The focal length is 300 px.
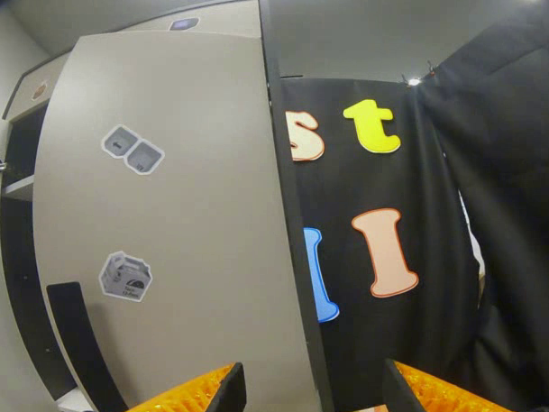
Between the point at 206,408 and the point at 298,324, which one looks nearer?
the point at 206,408

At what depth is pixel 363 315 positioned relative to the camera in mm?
765

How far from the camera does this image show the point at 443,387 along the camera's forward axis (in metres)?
0.082

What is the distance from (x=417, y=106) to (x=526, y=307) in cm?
92.9

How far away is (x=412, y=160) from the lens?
3.096 feet

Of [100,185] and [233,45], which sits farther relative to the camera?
[233,45]

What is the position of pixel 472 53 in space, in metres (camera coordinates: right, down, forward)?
(0.623, -0.625, 0.665)

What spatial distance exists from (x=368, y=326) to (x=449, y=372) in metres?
0.411

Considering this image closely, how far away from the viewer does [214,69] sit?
314 mm

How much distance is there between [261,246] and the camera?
0.913 feet

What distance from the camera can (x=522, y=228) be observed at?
57.1 centimetres

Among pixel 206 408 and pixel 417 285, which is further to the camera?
pixel 417 285

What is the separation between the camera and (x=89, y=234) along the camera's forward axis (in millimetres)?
258

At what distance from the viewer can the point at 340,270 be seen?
0.802m

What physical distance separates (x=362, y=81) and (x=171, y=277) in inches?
45.48

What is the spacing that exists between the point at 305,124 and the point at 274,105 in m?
0.696

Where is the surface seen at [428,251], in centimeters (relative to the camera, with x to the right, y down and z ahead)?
(50.8, 16.2, 83.3)
